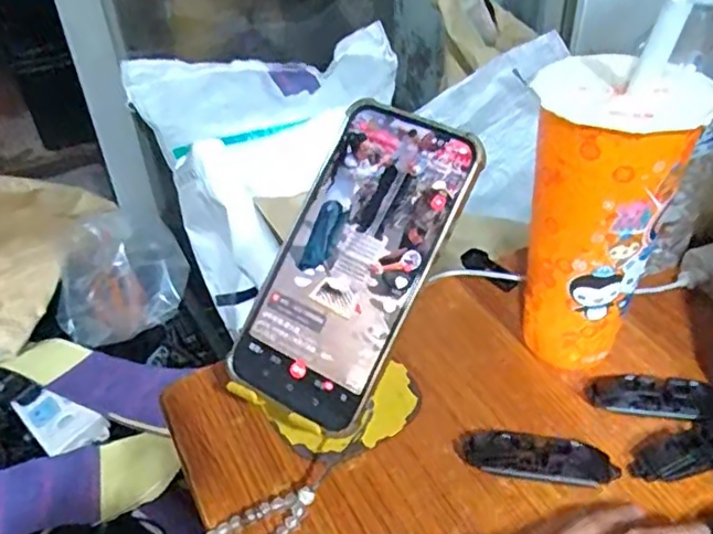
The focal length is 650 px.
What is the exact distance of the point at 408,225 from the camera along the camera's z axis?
13.27 inches

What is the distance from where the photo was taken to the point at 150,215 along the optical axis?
1.046 metres

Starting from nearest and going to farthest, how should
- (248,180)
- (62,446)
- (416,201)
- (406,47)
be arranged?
(416,201), (62,446), (248,180), (406,47)

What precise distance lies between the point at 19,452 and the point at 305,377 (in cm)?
61.3

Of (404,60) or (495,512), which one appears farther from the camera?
(404,60)

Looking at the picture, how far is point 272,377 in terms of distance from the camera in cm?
34.6

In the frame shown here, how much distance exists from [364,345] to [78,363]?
25.94 inches

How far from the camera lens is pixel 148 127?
1002 mm

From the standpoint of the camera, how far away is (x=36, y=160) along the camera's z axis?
6.691 feet

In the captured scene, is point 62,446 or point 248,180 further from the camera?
point 248,180

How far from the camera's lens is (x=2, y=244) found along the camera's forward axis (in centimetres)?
108.8

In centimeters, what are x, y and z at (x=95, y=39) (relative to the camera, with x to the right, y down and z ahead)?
(-45.9, -40.0, 114.8)

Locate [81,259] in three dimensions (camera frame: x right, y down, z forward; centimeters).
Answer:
(-42.5, -1.1, 100.7)

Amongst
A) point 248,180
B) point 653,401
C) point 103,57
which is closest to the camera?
point 653,401

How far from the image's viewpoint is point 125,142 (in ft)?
3.817

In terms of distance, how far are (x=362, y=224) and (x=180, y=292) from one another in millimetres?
682

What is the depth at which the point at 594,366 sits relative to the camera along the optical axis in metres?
0.421

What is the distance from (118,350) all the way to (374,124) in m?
0.676

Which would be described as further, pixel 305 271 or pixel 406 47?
pixel 406 47

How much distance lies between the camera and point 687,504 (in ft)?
1.137

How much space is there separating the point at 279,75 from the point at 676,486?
855 mm

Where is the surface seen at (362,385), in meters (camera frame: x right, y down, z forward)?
(0.003, 0.060, 0.330)

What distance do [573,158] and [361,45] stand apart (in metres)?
0.810
